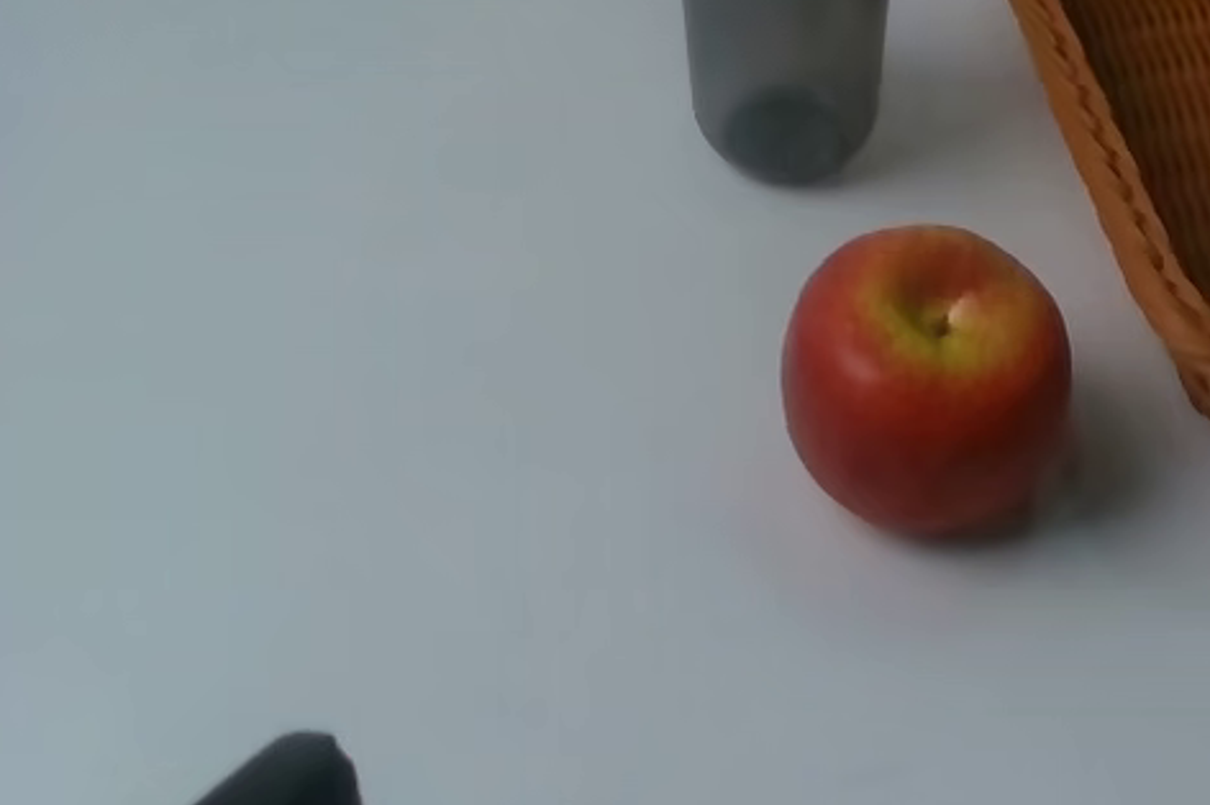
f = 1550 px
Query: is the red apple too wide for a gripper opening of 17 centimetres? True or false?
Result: False
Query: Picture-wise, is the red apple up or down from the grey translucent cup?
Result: down
